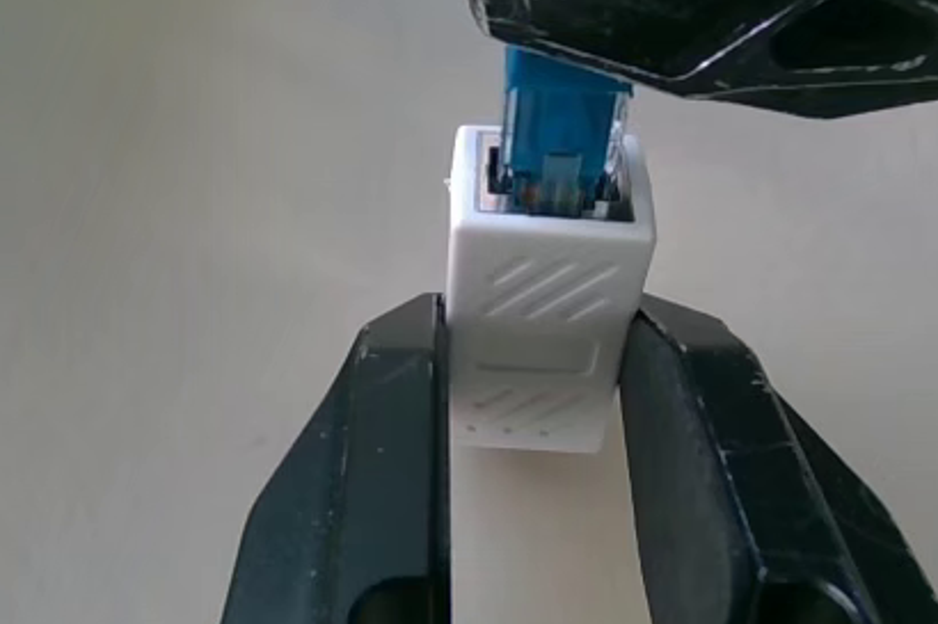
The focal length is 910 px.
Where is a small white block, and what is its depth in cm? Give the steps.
Location: (545, 291)
Endpoints: (447, 284), (642, 295)
Apparent size = √((642 − 447)² + (295 − 284)²) = 195 px
Real size ≈ 1.9 cm
Depth = focal length × real size ÷ apparent size = 910 × 1.9 ÷ 195 = 8.9 cm
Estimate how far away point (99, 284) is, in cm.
11.3
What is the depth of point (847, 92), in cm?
6.7
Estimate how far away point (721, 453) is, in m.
0.068
